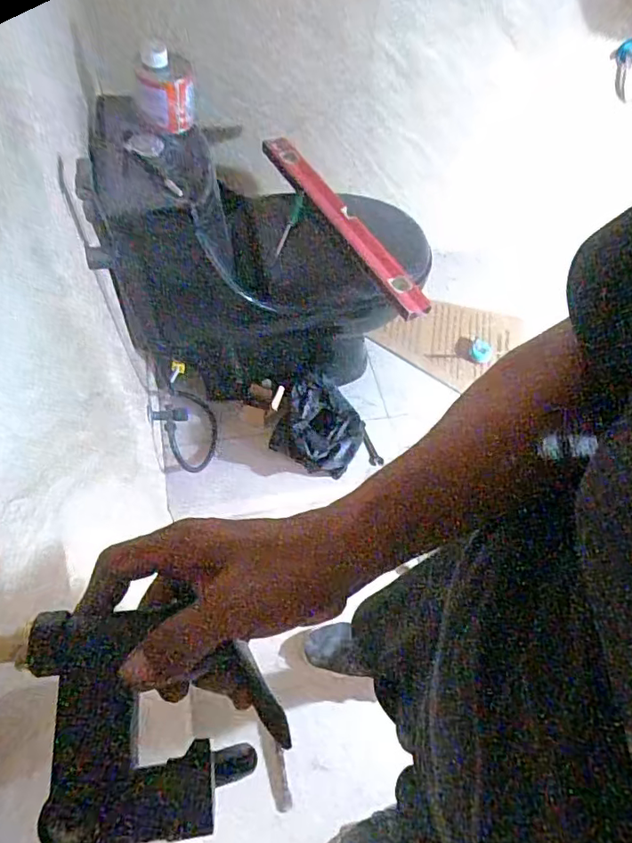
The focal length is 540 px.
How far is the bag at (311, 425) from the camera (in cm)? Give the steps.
Endpoints: (286, 398), (362, 444)
Actual size ≈ 22.3 cm
Size in pixels = √((362 - 286)² + (444 - 398)²) = 89 px
Depth = focal length × actual size / size in pixels = 540 × 22.3 / 89 = 135.3 cm
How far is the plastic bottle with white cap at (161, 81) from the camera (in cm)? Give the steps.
Endpoints: (161, 42), (164, 133)
Actual size ≈ 15.6 cm
Size in pixels = √((164 - 161)² + (133 - 42)²) = 91 px
Depth = focal length × actual size / size in pixels = 540 × 15.6 / 91 = 92.6 cm
